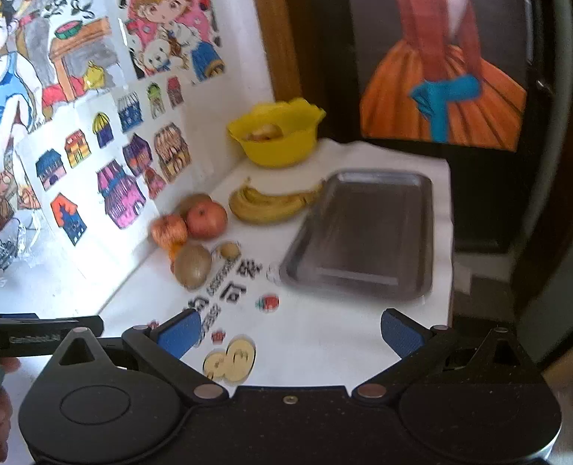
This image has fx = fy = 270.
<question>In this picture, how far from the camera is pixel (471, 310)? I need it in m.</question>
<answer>about 0.914 m</answer>
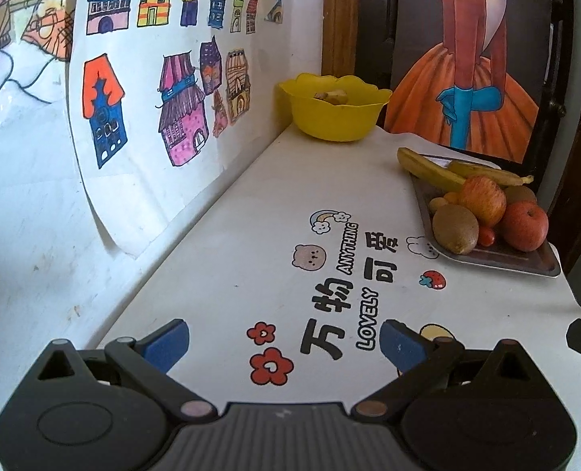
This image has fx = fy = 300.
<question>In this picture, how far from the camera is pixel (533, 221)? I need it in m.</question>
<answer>about 0.284 m</answer>
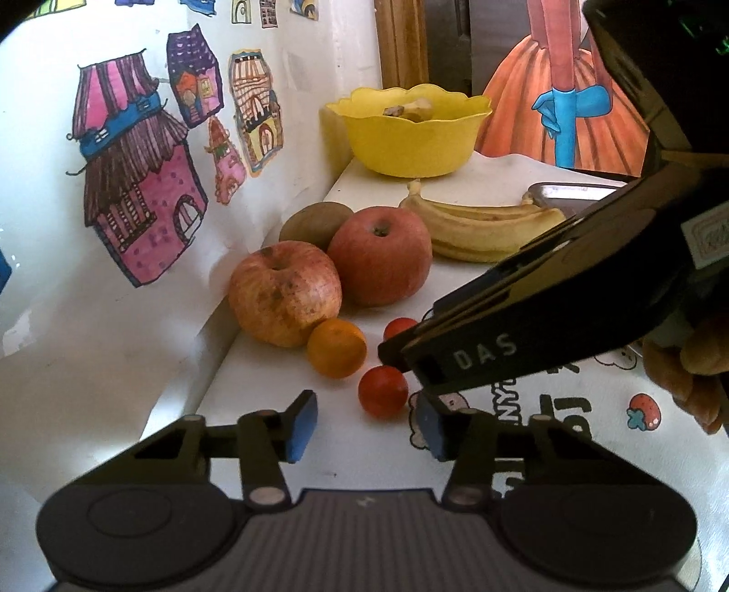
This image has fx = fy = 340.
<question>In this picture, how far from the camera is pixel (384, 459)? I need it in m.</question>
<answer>about 0.150 m</answer>
